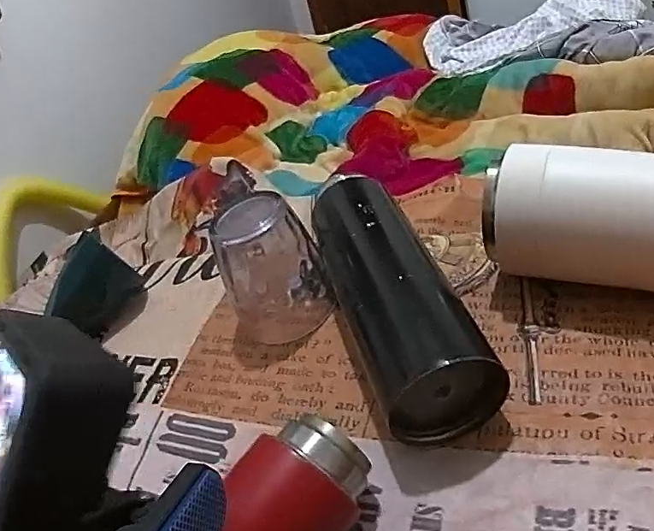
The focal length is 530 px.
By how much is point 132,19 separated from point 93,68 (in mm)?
289

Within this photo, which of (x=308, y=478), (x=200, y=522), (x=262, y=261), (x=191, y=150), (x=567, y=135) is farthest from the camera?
(x=191, y=150)

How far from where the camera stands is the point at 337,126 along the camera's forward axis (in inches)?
34.12

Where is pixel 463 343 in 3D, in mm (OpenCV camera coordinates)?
(62, 35, 232)

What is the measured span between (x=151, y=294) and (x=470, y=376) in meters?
0.33

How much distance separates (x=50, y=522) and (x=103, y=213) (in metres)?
0.96

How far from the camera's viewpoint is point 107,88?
5.453ft

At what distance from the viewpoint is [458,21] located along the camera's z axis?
1022 millimetres

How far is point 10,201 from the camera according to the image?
128.8cm

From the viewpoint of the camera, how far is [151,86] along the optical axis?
6.133ft

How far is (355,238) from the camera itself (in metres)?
0.32

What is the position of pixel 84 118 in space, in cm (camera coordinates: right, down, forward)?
(-82.0, -49.2, 157.8)

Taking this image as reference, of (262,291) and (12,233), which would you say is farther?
(12,233)

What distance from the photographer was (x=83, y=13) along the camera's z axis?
4.987 ft

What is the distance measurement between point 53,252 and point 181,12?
112.8 cm

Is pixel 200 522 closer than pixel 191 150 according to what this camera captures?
Yes

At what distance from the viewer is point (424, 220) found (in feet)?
1.78

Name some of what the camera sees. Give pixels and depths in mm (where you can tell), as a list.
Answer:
- clear cup (271, 273)
- red cup (288, 512): 200 mm
- black flask (402, 306): 260 mm
- newspaper-print tablecloth (586, 528): 196 mm
- white flask (608, 227): 256 mm
